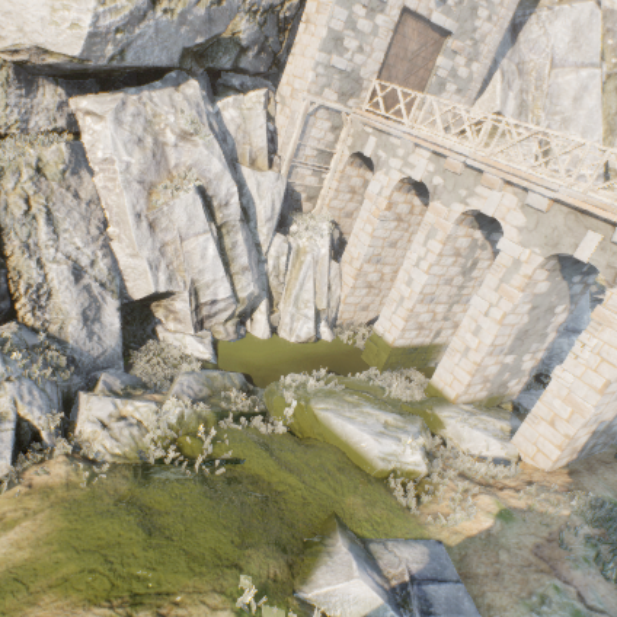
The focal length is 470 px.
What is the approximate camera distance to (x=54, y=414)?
34.4 feet

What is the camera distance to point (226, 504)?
30.4 ft

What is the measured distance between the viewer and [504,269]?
13677 mm

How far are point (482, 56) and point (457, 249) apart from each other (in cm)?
1061

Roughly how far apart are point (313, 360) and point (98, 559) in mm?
10323

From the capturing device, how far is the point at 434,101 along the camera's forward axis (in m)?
15.2

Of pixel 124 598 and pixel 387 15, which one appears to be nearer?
pixel 124 598

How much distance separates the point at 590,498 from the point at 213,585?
871cm

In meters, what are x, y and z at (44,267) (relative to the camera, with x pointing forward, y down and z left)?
(12.11, -1.13, 7.13)

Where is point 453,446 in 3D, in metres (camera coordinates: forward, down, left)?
(13.63, 3.83, -4.04)

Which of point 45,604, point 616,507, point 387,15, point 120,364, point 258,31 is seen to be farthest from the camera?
point 387,15

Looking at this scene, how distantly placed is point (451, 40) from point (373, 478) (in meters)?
17.7

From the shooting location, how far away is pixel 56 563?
25.5 ft

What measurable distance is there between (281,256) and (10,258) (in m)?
9.18

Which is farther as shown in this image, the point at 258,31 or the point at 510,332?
the point at 258,31

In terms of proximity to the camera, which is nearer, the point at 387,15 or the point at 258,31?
the point at 258,31

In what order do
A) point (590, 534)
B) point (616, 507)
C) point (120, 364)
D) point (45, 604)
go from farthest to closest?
point (120, 364) → point (616, 507) → point (590, 534) → point (45, 604)

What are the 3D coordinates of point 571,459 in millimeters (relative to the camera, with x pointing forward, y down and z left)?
(13609, 4128, -7239)

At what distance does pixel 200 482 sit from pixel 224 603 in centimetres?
261

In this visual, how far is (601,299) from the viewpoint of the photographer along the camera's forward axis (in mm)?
24346

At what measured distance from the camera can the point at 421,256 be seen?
16.0 m

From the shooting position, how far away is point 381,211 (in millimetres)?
17305

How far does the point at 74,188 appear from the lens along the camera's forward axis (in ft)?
42.5
